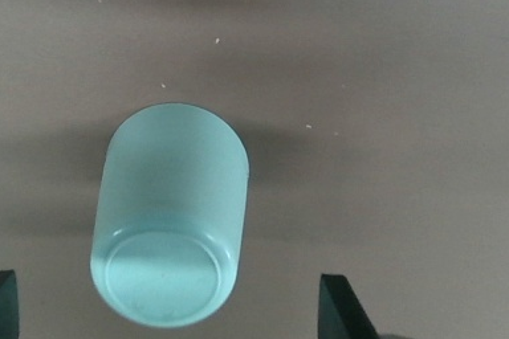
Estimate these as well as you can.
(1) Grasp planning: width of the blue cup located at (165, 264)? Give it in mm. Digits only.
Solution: 60
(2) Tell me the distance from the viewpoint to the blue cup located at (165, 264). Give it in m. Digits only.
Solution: 0.187
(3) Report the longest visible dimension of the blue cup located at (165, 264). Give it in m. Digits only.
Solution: 0.100
